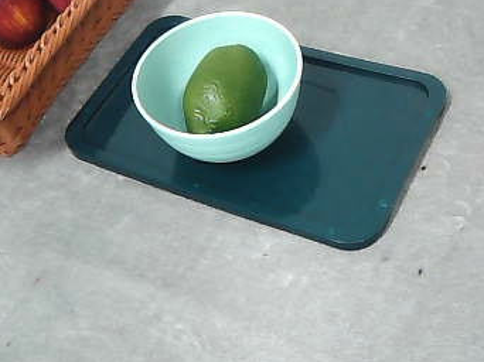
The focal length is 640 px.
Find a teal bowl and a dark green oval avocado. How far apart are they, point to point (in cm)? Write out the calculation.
Teal bowl: at (169, 69), depth ≈ 46.4 cm
Dark green oval avocado: at (222, 89), depth ≈ 43.8 cm
Difference across the image ≈ 4.6 cm
Depth difference = 46.4 − 43.8 = 2.6 cm
Distance = √(difference across the image² + depth difference²) = √(4.6² + 2.6²) = 5.3 cm
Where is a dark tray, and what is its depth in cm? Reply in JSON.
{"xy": [360, 152], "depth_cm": 45.9}
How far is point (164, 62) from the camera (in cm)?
46.2
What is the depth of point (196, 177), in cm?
46.8
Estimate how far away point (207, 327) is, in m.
0.409
